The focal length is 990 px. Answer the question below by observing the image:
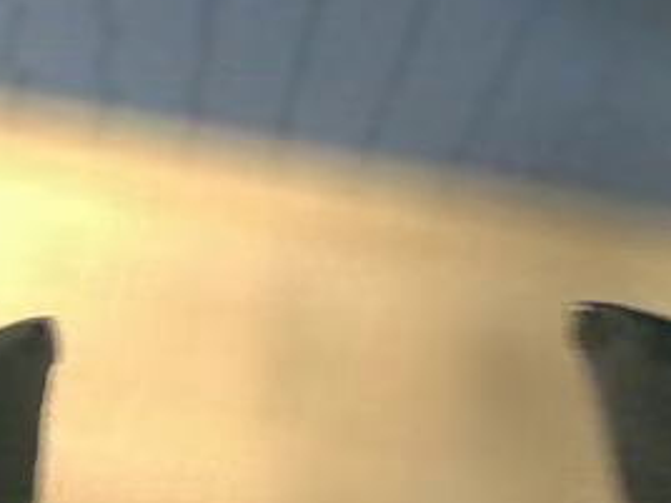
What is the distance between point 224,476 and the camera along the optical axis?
0.723 feet

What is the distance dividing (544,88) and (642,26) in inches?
1.11

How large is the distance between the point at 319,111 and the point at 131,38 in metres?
0.053

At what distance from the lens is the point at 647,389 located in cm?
9.4

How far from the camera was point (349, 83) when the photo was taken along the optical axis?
25.7 cm

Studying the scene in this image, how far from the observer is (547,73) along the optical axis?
0.253 meters

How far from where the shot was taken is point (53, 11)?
0.237 meters

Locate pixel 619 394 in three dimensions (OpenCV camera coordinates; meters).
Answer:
(0.028, 0.014, 0.100)

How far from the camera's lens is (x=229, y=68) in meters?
0.252

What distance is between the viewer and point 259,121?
0.875ft

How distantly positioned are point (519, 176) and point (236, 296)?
0.090 meters

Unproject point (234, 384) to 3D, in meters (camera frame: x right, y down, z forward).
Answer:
(-0.024, 0.032, 0.233)

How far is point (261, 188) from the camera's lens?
27.0 centimetres

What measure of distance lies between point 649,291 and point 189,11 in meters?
0.144

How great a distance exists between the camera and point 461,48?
0.246m

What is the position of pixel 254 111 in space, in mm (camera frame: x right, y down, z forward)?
(-22, -37, 264)
